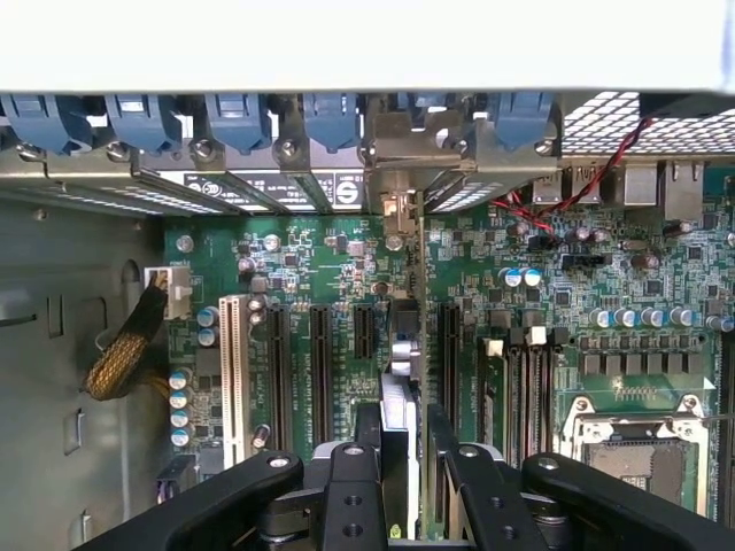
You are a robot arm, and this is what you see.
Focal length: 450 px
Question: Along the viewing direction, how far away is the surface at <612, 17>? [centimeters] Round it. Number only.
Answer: 7

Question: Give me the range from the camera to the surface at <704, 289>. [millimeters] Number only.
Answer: 222

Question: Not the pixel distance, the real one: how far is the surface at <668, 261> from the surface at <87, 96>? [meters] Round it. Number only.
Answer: 0.25

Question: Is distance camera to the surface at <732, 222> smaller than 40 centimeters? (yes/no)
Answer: yes

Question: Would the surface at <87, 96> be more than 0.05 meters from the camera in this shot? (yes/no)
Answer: yes

